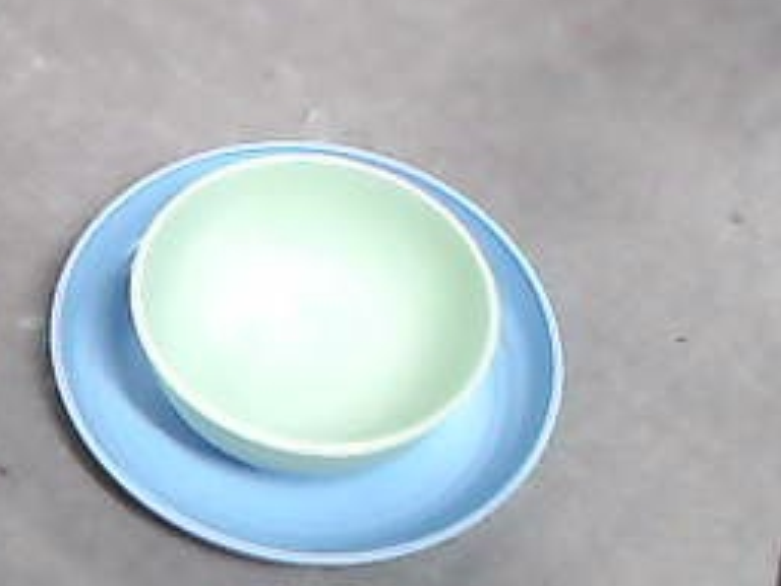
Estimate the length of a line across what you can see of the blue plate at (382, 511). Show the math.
Real span ≈ 19.7 cm
Edge pixels: (53, 354), (559, 354)
Apparent span = 559 - 53 = 506 px
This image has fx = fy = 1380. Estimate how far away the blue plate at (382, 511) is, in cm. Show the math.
Depth = focal length · real span / apparent span = 1380 · 19.7 / 506 = 53.7 cm
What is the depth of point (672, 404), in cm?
56.2
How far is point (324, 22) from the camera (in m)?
0.684
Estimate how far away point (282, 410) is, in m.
0.525
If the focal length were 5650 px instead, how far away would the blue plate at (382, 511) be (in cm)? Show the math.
Depth = focal length · real span / apparent span = 5650 · 19.7 / 506 = 220.0 cm
